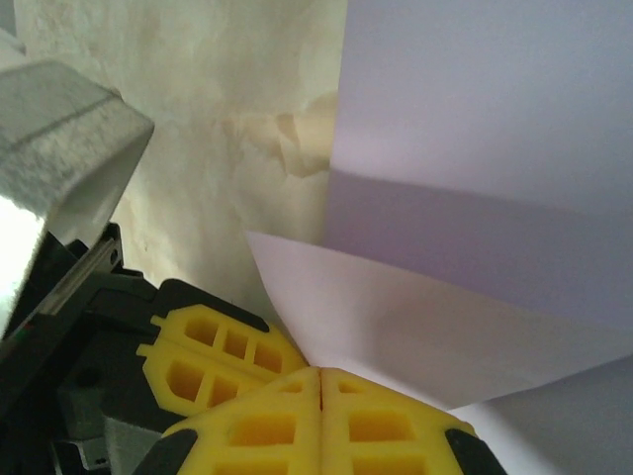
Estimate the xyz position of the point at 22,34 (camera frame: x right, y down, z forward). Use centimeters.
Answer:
(-32.3, -22.8, 42.3)

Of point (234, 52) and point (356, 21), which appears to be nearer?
point (356, 21)

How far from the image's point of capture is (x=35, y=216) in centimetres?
6.2

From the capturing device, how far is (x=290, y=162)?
0.134 meters

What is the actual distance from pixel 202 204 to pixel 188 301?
0.216 feet

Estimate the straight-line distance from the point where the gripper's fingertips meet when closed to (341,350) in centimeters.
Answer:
3.4

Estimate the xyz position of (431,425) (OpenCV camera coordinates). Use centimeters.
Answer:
(1.9, 3.1, 6.5)

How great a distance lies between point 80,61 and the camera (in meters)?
0.288

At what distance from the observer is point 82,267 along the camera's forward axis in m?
0.126

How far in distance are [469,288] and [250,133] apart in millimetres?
97

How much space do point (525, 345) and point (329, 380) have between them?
0.043 m

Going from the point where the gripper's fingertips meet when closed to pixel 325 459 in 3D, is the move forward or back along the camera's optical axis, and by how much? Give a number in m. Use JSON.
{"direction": "back", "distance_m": 0.036}

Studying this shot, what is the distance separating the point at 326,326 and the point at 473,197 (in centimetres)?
6.4

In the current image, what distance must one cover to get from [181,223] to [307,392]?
143 mm

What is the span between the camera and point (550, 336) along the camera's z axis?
8.0 cm

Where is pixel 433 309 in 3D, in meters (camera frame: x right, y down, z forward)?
(0.030, 0.017, 0.100)

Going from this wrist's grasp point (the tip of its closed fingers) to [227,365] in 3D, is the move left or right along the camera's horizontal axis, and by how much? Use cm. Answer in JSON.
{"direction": "left", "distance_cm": 2.7}

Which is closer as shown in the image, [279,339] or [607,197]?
[607,197]

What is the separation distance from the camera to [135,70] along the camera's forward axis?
8.54 inches

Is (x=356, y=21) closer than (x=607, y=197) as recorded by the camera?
No

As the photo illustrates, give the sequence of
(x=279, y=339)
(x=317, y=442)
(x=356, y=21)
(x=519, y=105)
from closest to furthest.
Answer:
(x=317, y=442), (x=519, y=105), (x=356, y=21), (x=279, y=339)

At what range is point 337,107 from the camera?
11.6 cm

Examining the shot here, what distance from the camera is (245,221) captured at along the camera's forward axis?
0.512 feet

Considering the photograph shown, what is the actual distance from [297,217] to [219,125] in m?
0.060

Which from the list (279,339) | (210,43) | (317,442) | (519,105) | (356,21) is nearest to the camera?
(317,442)

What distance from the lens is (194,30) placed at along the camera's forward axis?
169 millimetres

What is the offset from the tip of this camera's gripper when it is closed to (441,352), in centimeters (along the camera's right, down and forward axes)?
(3.2, -0.7, 0.7)
